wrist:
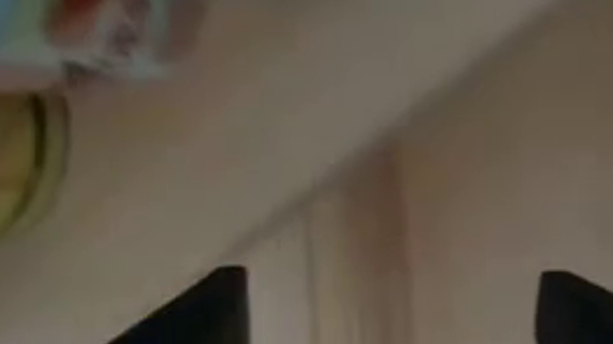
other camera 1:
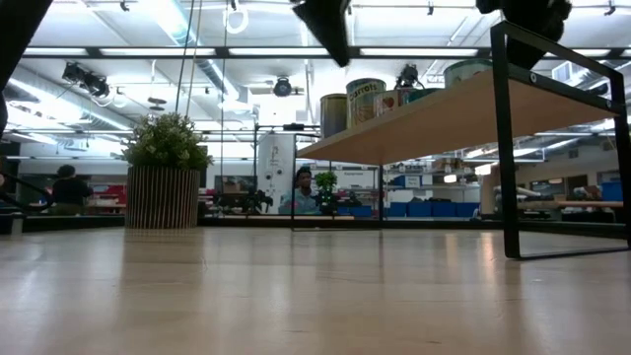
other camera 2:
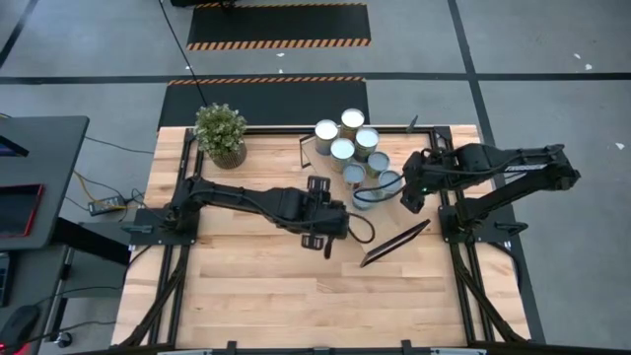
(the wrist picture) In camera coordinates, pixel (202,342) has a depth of 81 millimeters.
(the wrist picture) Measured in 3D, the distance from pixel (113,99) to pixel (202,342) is 150 millimeters.
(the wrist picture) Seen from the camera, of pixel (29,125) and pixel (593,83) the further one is pixel (593,83).
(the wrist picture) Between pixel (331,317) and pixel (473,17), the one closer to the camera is pixel (473,17).
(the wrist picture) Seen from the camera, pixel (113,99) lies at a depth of 219 millimeters.
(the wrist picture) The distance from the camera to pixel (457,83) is 164 millimeters.
